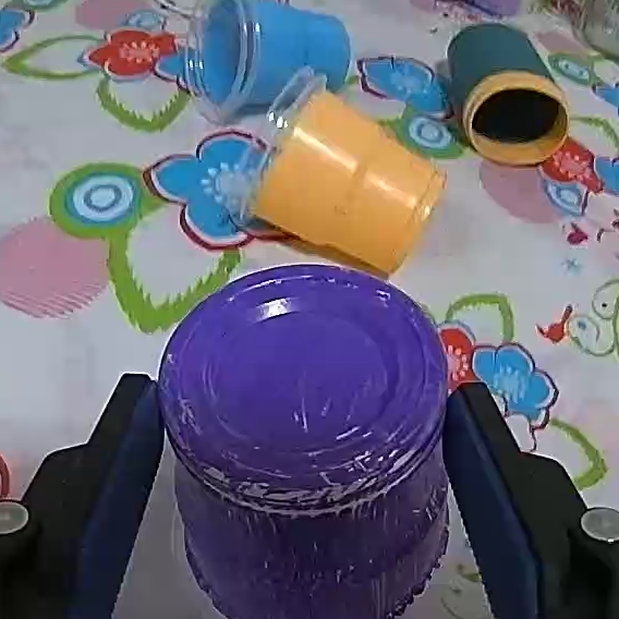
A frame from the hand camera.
Using top-left origin pixel coordinates, which of the purple cup at (305, 383) or the blue cup at (245, 48) has the maximum vertical coordinate?
[A] the blue cup
[B] the purple cup
[B]
If you crop this photo a little at a time from the top edge, which of the orange cup at (336, 181) or the blue cup at (245, 48) gets cut off first?
[A] the orange cup
[B] the blue cup
[B]
If the camera fired its flash, would the purple cup at (305, 383) catch more of that light than the orange cup at (336, 181)?
[A] yes
[B] no
[A]
Scanning this photo from bottom to top, which of the purple cup at (305, 383) or the orange cup at (336, 181) do you reach last?
[A] the orange cup
[B] the purple cup
[A]
Raising the minimum range of a depth filter until one of the purple cup at (305, 383) or the orange cup at (336, 181) is dropped, which goes first?
[A] the orange cup
[B] the purple cup
[B]
